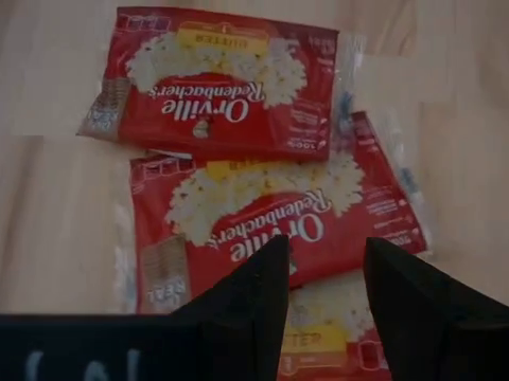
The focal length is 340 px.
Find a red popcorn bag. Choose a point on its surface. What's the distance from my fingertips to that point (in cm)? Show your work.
Where the fingertips would meet: pixel (332, 254), depth ≈ 11.0 cm
Red popcorn bag: pixel (228, 85), depth ≈ 22.6 cm
Ahead = object depth - fingertip depth = 22.6 - 11.0 = 11.6 cm
Right of the fingertips ≈ -5.7 cm
Down from the fingertips ≈ -9.1 cm
Distance = √(ahead² + right² + down²) = √(11.6² + (-5.7)² + (-9.1)²) = 15.8 cm
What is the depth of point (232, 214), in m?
0.203
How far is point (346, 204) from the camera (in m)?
0.208
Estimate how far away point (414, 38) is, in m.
0.257
